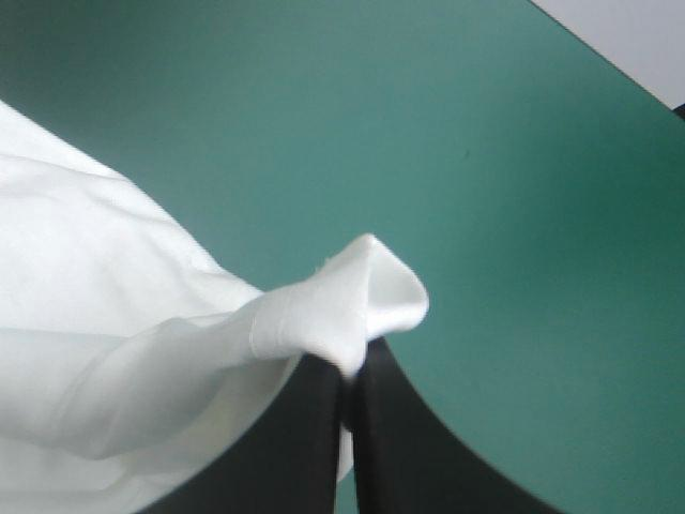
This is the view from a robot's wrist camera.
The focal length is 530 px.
Of the surface at (58, 60) and the surface at (612, 278), which lies nearer to the camera? -> the surface at (58, 60)
Say which is more distant from the camera: the surface at (102, 333) or the surface at (247, 497). -> the surface at (102, 333)
Is the gap between the camera and the surface at (139, 479) smaller than 40 cm? Yes or no? -> yes
How far does the surface at (549, 332) sit from the surface at (247, 497)? [centimeters] -> about 29.0 cm
